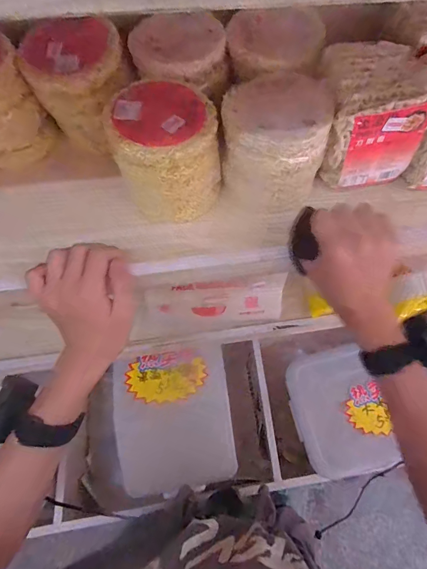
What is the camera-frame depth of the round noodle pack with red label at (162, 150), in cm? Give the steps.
Edges: (163, 80), (163, 222)
Real size parallel to the image plane: about 16.1 cm
Apparent size = 222 - 80 = 142 px
Focal length: about 340 px
Depth = focal length * real size / apparent size = 340 * 16.1 / 142 = 38.5 cm
